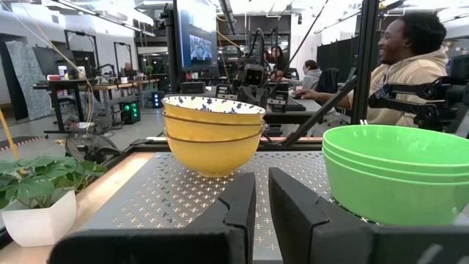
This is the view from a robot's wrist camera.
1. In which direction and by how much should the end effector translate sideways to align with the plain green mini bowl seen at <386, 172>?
0.098 m right.
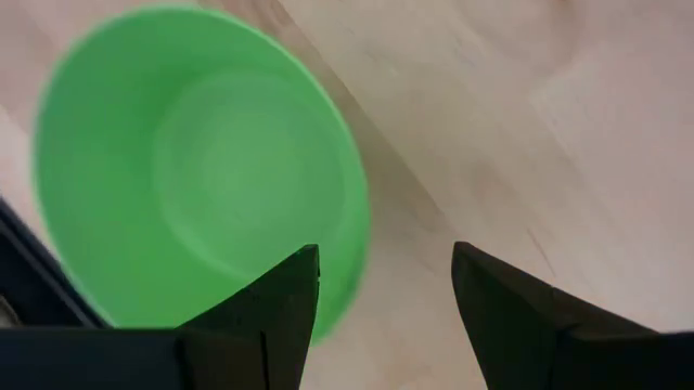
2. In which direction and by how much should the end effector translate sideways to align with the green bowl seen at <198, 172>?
0.076 m left.
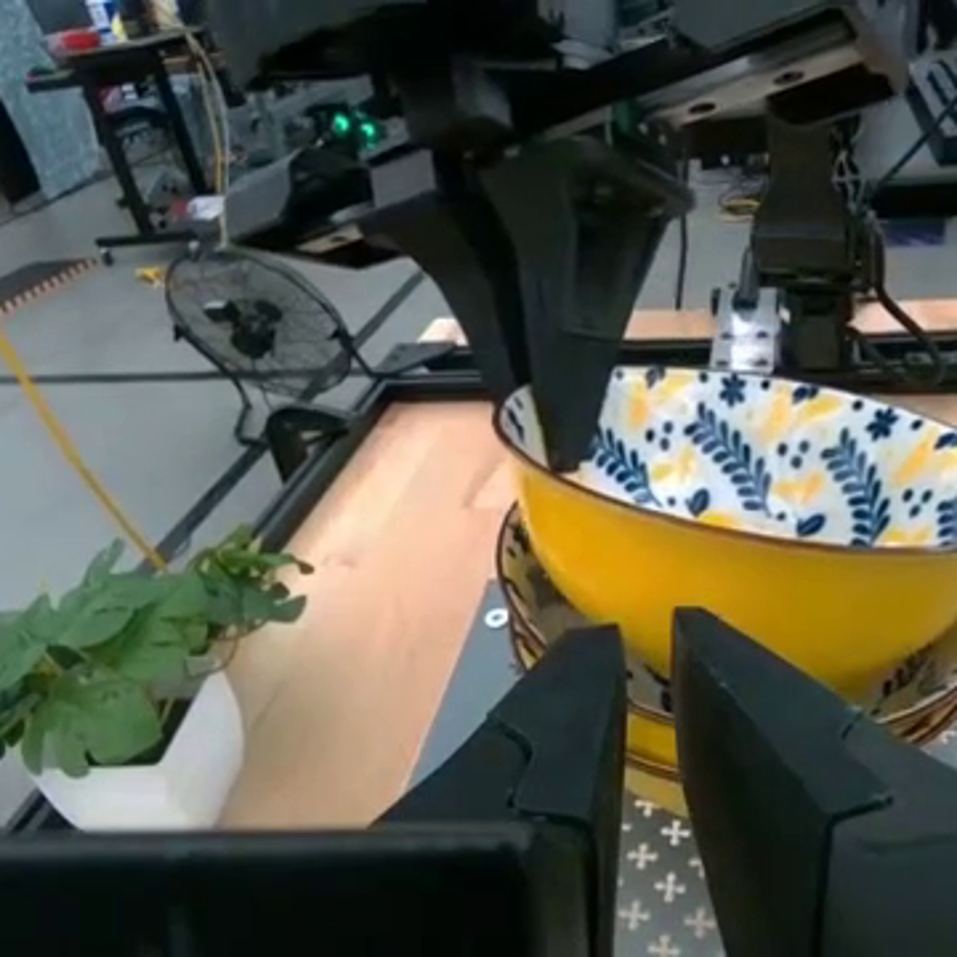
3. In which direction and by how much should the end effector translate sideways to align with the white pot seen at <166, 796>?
0.181 m left.
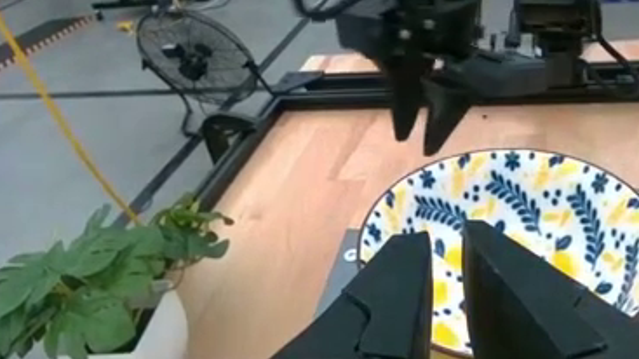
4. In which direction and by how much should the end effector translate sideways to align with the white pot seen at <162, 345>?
0.169 m left.
